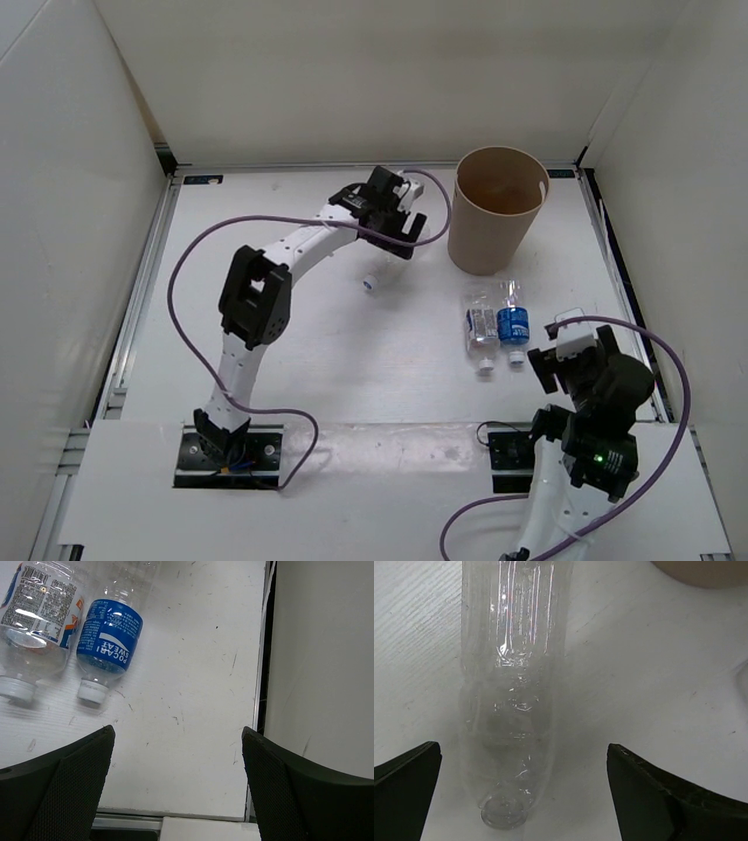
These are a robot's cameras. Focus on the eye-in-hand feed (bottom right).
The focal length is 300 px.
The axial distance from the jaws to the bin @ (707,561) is 9.9 cm.
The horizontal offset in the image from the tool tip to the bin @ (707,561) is 10.6 cm right.
